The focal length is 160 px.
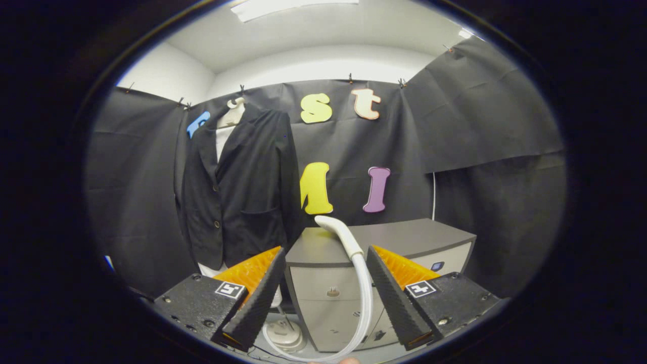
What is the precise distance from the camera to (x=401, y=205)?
3.063ft

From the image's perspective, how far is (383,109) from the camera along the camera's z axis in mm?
898

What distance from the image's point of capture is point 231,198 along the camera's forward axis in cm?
41.5

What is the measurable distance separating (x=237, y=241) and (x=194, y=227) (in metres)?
0.190

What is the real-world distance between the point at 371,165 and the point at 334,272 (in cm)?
75.7

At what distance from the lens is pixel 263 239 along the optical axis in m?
0.403

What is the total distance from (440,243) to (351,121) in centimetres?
86.7

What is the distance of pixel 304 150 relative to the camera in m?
0.934

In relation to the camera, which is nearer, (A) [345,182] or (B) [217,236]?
(B) [217,236]

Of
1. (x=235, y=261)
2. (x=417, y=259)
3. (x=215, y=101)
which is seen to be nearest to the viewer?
(x=417, y=259)

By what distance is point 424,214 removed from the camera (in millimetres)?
884

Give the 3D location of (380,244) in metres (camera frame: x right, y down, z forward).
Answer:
(0.145, 0.187, 0.405)

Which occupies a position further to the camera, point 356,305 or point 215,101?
point 215,101

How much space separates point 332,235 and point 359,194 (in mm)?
480

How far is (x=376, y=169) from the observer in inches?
37.01

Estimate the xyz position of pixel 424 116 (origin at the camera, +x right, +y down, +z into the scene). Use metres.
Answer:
(0.572, -0.471, 0.756)

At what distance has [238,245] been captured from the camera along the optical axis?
0.395 metres

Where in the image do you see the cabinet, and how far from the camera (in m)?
(419, 237), 0.403 m
